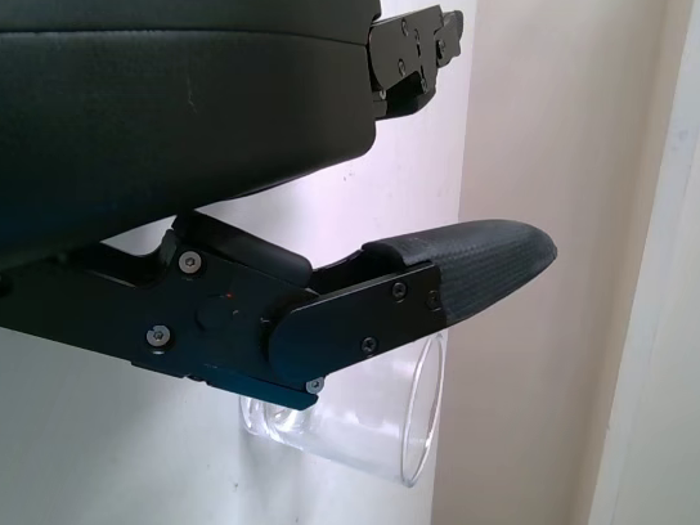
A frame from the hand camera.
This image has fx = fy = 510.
**Question:** The spot at [233, 425] vs the spot at [466, 197]: is the first one nearer the camera?
**Answer:** Yep.

**Question:** Calculate the distance from the spot at [133, 510] to the cup at [363, 412].
**Answer:** The direct distance between the spot at [133, 510] and the cup at [363, 412] works out to 9.5cm.

**Question:** how far away is the cup at [363, 412] from the camera in this shot
**Answer:** The cup at [363, 412] appears at a camera distance of 21.5cm.

**Question:** From this vantage point, how far off is the spot at [133, 510]?
**Answer:** The spot at [133, 510] sits 16.1cm from the camera.

**Question:** Give me the direct distance from the spot at [466, 197] to the spot at [254, 418].
**Answer:** Straight-line distance, the spot at [466, 197] to the spot at [254, 418]: 47.6cm.

**Question:** Say which is more distant from the camera: the spot at [254, 418] or the spot at [498, 322].
**Answer:** Of the spot at [254, 418] and the spot at [498, 322], the camera is farther from the spot at [498, 322].

**Question:** What's the depth of the spot at [140, 519] in this frame?
**Answer:** The range from the camera to the spot at [140, 519] is 16.5cm.

